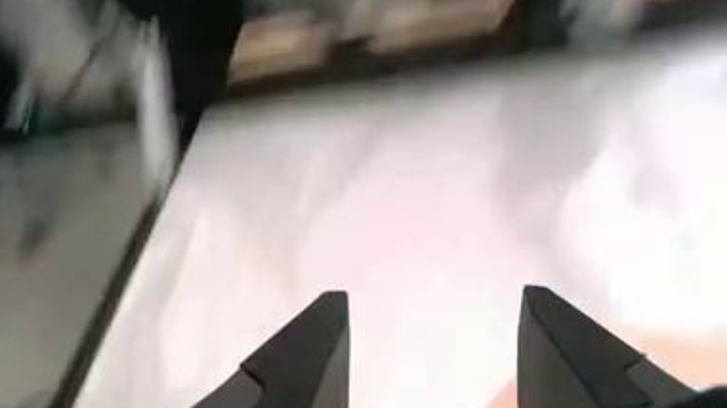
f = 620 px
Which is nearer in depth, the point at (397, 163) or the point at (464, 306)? The point at (464, 306).
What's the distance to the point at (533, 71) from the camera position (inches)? 25.4 inches.
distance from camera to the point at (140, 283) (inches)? 21.8 inches.
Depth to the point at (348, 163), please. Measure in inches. 24.3 inches.
